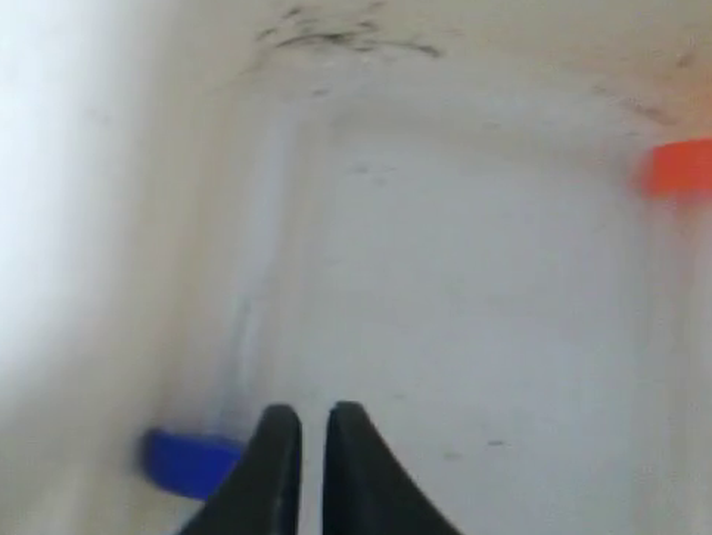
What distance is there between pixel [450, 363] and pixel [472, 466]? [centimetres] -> Looks like 2.7 centimetres.
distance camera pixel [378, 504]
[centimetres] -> I'd say 8.6 centimetres.
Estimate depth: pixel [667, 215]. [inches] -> The camera is 7.7 inches from pixel [667, 215].
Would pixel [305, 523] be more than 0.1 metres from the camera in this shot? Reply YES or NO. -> YES
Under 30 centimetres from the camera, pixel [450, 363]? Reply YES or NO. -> YES
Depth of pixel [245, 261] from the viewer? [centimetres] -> 19.5 centimetres, roughly.
